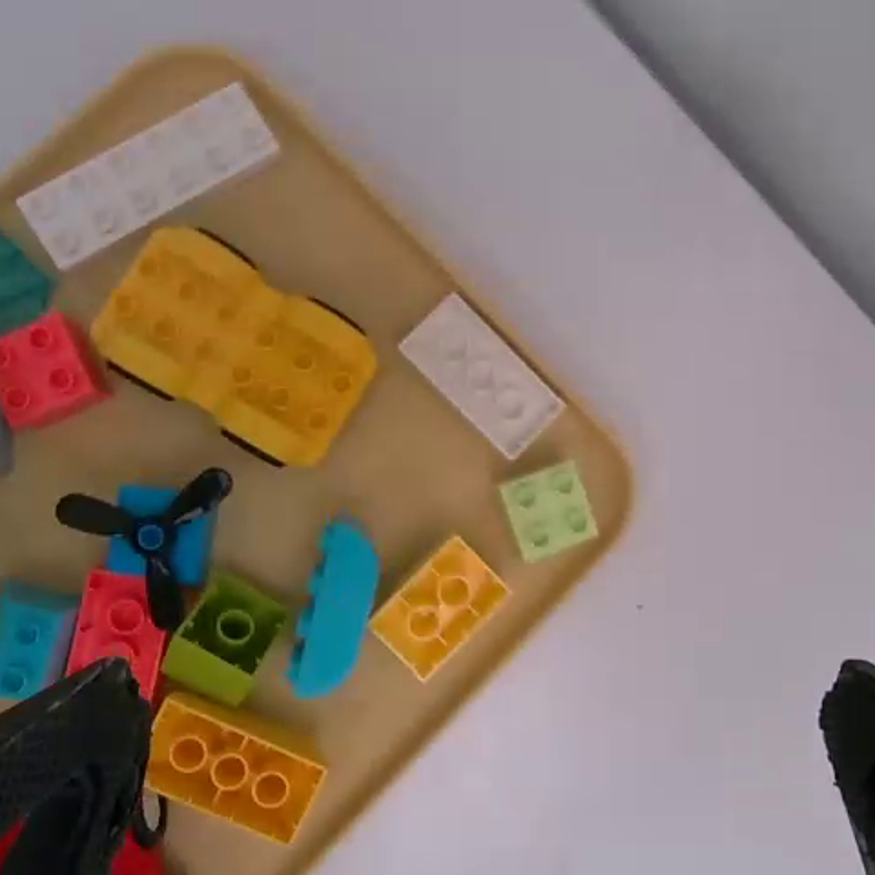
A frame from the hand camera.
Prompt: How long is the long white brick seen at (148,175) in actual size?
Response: Around 97 millimeters long.

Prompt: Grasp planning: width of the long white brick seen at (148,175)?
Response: 32 millimeters or so.

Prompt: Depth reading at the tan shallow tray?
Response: I'd say 292 millimeters.

